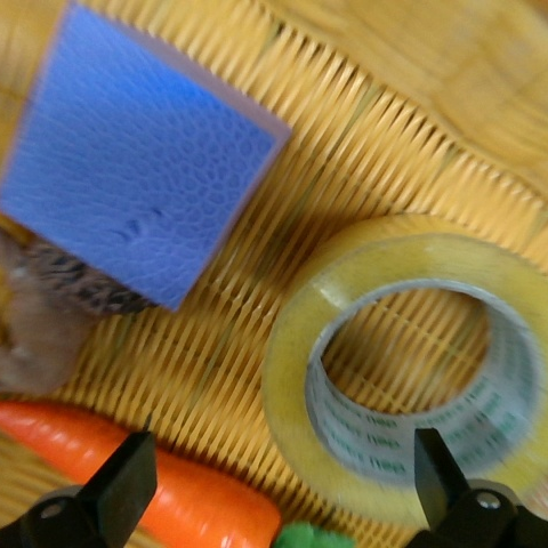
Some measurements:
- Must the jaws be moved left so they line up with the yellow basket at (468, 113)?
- no
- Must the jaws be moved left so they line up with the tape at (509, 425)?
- no
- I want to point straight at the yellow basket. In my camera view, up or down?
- Head up to aim at the yellow basket.
